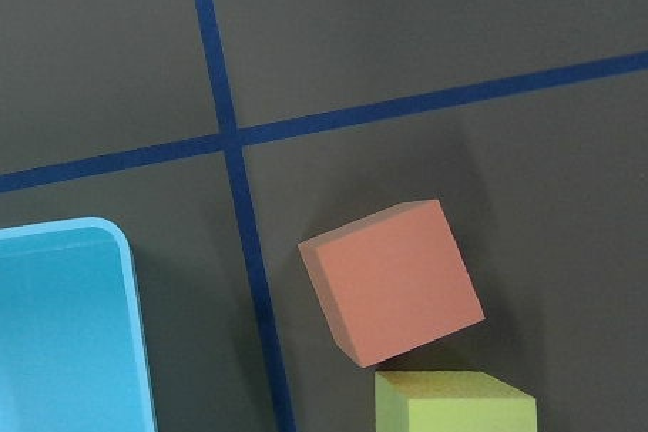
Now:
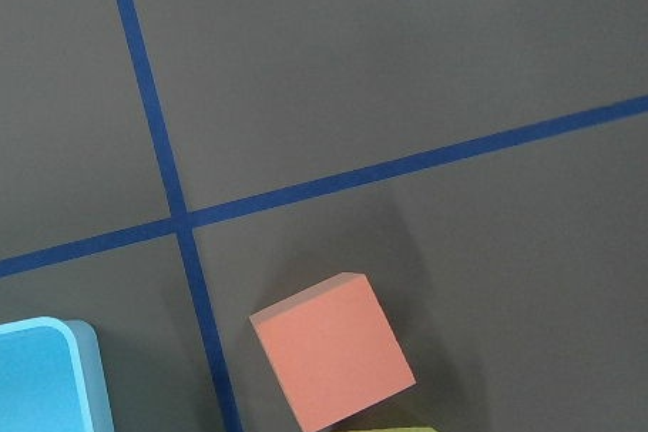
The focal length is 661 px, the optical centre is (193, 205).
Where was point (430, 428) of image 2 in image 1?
[483, 372]
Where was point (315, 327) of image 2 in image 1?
[380, 253]
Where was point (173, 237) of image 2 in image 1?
[220, 155]
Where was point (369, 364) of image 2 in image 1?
[435, 296]
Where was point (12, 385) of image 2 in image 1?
[39, 302]
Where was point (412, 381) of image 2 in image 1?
[480, 316]
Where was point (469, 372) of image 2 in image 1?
[527, 318]
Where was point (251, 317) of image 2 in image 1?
[300, 245]
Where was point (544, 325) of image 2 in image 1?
[611, 273]
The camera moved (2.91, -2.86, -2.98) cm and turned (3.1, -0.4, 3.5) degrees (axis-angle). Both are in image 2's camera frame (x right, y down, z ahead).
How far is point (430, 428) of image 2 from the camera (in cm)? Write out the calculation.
In image 1: (483, 372)
Lens distortion: small
With the camera's turn undone = (483, 372) rotated by (-3.1, 0.4, -3.5) degrees = (504, 393)
Parallax in x = 504 − 430 = 74 px
Pixels from centre = 504 − 193 = 311 px
Depth = (focal length × move right − pixels from centre × move ahead) ÷ parallax = (661 × 2.91 − 311 × (-2.98)) ÷ 74 = (1923.51 − (-926.78)) ÷ 74 = 2850.29 ÷ 74 = 38.5 cm
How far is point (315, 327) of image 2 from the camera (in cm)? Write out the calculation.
In image 1: (380, 253)
Lens distortion: small
With the camera's turn undone = (380, 253) rotated by (-3.1, 0.4, -3.5) degrees = (390, 277)
Parallax in x = 390 − 315 = 75 px
Pixels from centre = 390 − 193 = 197 px
Depth = (focal length × move right − pixels from centre × move ahead) ÷ parallax = (661 × 2.91 − 197 × (-2.98)) ÷ 75 = (1923.51 − (-587.06)) ÷ 75 = 2510.57 ÷ 75 = 33.5 cm
